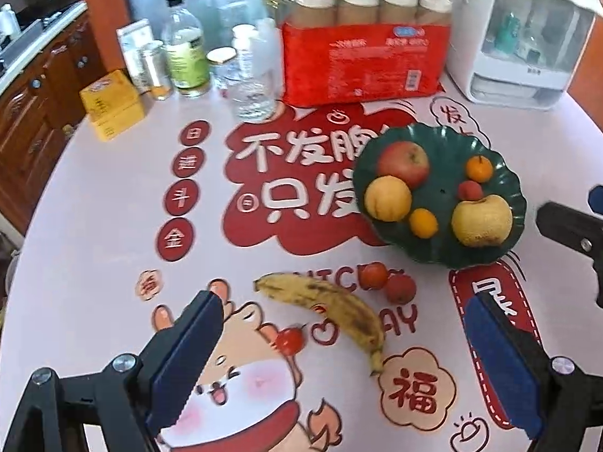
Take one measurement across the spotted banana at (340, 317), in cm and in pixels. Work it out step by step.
Physical span ≈ 13.1 cm
Edges: (277, 272), (383, 348)
Apparent span = √((383 - 277)² + (348 - 272)²) = 130 px
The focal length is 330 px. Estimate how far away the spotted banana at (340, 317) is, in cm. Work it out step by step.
Depth = focal length · physical span / apparent span = 330 · 13.1 / 130 = 33.3 cm
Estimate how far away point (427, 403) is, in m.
0.278
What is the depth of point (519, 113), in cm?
57.5
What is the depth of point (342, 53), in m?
0.456
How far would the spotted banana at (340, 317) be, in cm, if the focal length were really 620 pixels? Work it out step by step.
Depth = focal length · physical span / apparent span = 620 · 13.1 / 130 = 62.5 cm
